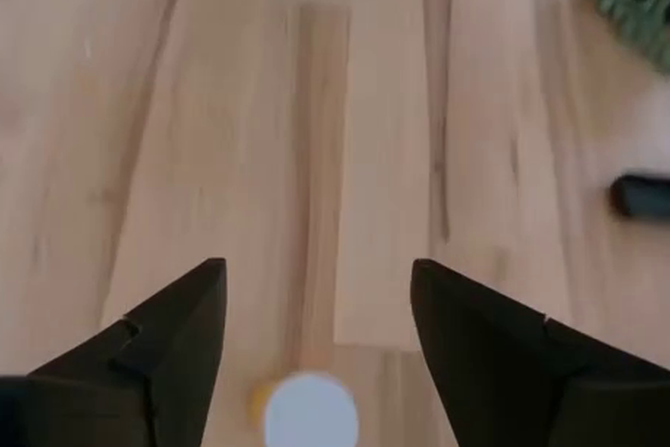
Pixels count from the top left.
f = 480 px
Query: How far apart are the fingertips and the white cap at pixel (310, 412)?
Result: 4.3 cm
